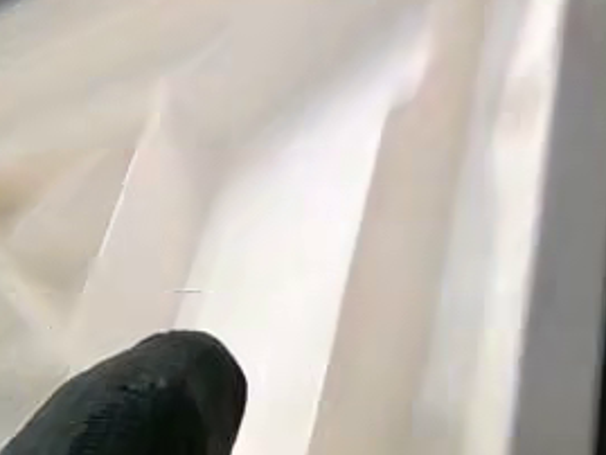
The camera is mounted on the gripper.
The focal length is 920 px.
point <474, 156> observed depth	8.7 in
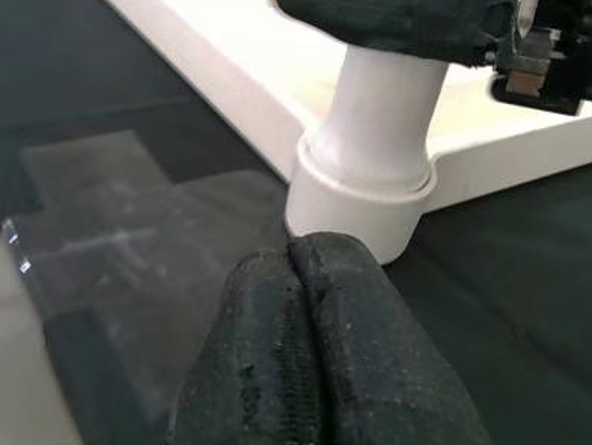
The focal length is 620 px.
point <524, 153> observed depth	12.0 in
